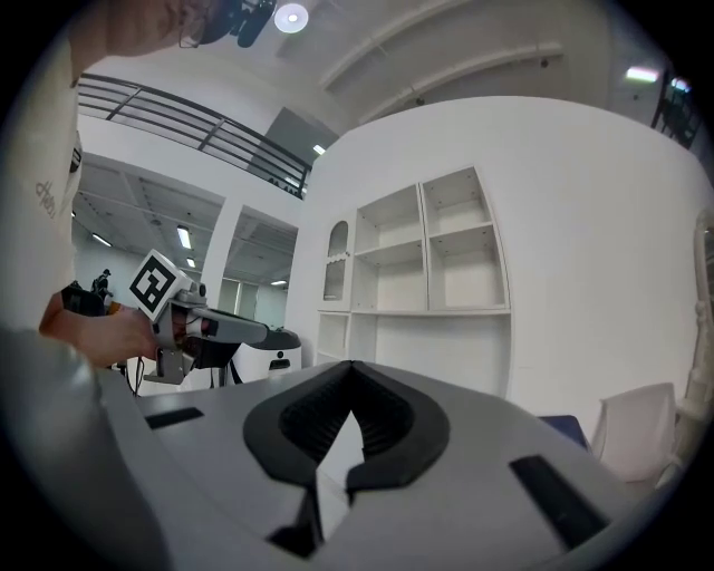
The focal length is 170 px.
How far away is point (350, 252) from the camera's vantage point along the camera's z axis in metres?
0.954

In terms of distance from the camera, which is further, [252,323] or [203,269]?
[203,269]

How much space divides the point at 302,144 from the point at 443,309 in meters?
4.594

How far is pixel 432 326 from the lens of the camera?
2.659ft

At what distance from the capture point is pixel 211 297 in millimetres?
1361

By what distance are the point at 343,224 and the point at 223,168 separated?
5.778ft

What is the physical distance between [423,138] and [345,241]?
3.520 ft

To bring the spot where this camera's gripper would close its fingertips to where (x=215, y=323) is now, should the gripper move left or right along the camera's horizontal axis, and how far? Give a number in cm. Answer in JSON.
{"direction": "left", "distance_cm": 15.8}

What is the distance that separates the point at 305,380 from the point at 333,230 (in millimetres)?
1138

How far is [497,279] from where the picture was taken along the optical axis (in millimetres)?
631

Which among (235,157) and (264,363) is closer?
(264,363)

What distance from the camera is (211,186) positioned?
137.3cm

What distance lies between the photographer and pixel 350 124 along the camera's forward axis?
11.048 feet

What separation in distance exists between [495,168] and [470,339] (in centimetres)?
94.2

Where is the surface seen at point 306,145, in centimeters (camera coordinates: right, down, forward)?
(-115.5, -328.0, 333.9)

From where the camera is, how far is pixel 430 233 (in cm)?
68.7

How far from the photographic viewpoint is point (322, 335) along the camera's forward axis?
3.432 ft

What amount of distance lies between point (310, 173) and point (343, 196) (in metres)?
1.503

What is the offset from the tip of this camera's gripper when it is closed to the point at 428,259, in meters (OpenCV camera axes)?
(0.311, -0.144, 0.544)

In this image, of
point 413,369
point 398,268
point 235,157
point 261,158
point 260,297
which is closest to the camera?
point 413,369

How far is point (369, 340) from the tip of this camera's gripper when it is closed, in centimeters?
91.8

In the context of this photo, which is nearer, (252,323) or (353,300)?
(252,323)

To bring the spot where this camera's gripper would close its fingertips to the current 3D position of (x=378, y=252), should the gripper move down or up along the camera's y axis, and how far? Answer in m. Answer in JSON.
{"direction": "up", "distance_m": 0.207}

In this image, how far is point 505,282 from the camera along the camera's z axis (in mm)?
441

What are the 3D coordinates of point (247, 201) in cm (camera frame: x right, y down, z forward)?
(-126.4, -94.8, 168.9)

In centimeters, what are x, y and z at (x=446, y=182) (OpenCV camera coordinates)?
(44.8, -48.1, 68.9)

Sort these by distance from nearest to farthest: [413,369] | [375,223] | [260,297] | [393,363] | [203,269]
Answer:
1. [413,369]
2. [393,363]
3. [375,223]
4. [203,269]
5. [260,297]
